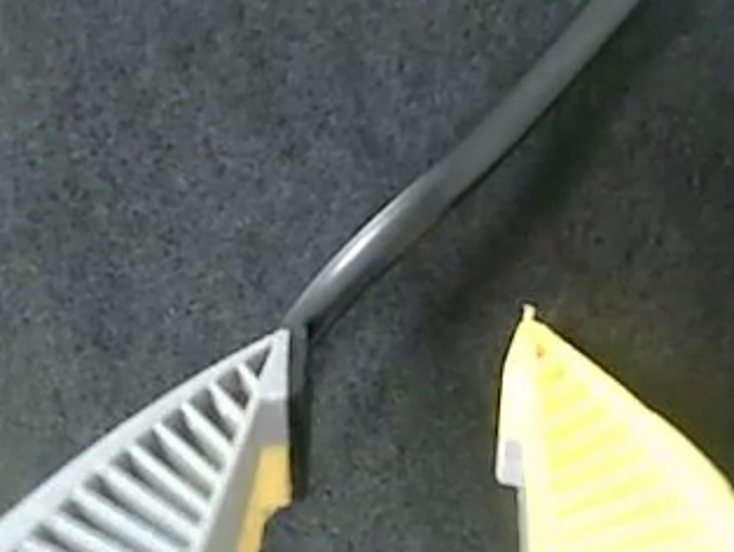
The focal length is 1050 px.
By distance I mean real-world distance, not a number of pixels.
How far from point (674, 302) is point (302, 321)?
0.137 ft

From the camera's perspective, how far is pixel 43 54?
0.428 feet

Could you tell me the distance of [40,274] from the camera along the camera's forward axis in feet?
0.44

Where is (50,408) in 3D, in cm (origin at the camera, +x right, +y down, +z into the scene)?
(-4.1, 1.7, 13.8)

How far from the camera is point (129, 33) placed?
0.417 ft

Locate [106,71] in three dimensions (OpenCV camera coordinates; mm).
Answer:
(-32, -25, 129)

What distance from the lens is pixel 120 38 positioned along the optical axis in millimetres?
127

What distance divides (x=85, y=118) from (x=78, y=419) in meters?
0.04

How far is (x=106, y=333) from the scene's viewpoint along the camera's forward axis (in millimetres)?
134

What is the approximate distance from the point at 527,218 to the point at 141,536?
0.173 feet

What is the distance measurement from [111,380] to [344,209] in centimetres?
3.8

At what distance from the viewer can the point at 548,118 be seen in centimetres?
11.5

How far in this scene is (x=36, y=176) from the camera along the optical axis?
0.13 meters

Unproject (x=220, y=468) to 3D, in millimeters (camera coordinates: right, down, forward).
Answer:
(-14, 18, 103)

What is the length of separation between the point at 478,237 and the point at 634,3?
30 millimetres

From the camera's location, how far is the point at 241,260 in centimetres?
12.7

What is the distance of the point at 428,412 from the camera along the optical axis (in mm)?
123
